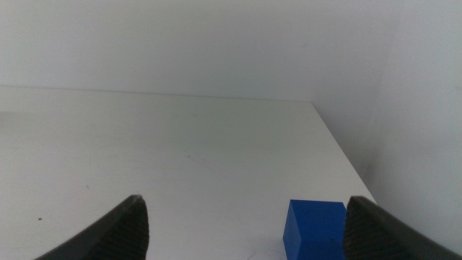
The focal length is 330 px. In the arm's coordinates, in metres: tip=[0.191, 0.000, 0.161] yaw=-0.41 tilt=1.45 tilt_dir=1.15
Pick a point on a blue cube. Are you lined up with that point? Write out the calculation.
Blue cube: pixel (313, 230)
Going straight down, the gripper lands: below the image
Error right in the image ~ 0.071 m
Error up in the image ~ 0.109 m
Image right, in the arm's axes = (cos(yaw), sin(yaw)) = (cos(-0.41), sin(-0.41)) = (0.917, -0.399)
Image up, in the arm's axes = (-sin(yaw), cos(yaw)) = (0.399, 0.917)
Move = error right * image right + error up * image up = 0.071 * (0.917, -0.399) + 0.109 * (0.399, 0.917) = (0.109, 0.072) m
New position = tip + move = (0.191, 0.000) + (0.109, 0.072) = (0.300, 0.072) m
Length of the move = sqrt(0.109**2 + 0.072**2) = 0.131 m
Lined up (within 0.02 m)? 0.131 >= 0.02, so no
